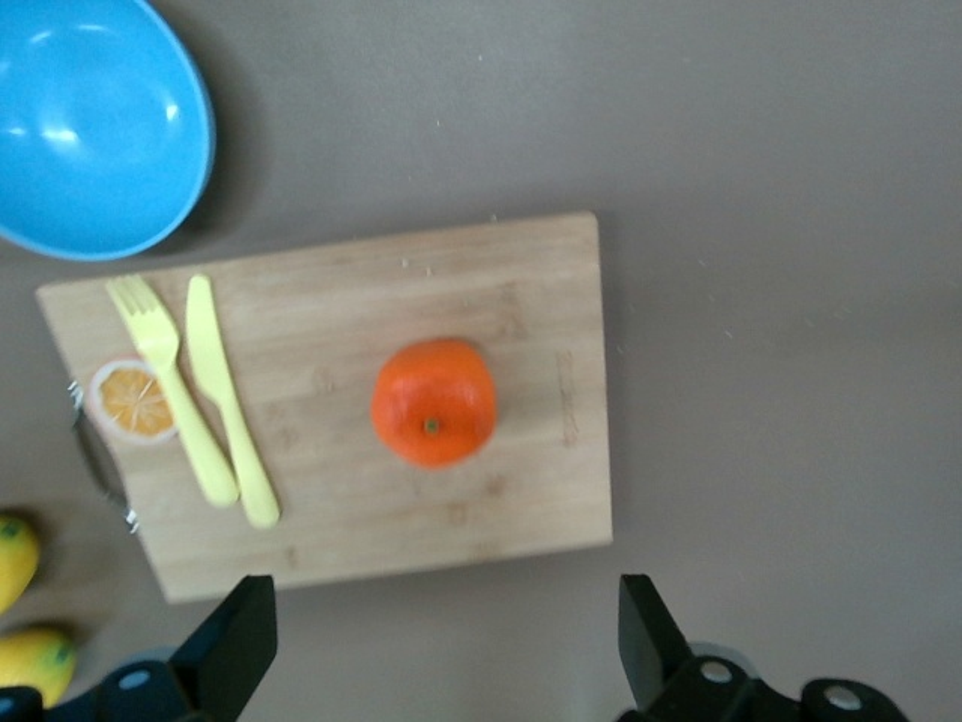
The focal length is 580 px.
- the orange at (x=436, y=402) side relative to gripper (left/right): left
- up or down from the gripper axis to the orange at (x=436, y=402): up
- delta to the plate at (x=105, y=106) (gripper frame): 19 cm left, then 19 cm up, then 15 cm forward
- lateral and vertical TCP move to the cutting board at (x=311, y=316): 9 cm left, then 8 cm up
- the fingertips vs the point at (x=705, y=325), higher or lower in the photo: lower
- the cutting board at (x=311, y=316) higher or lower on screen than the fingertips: higher
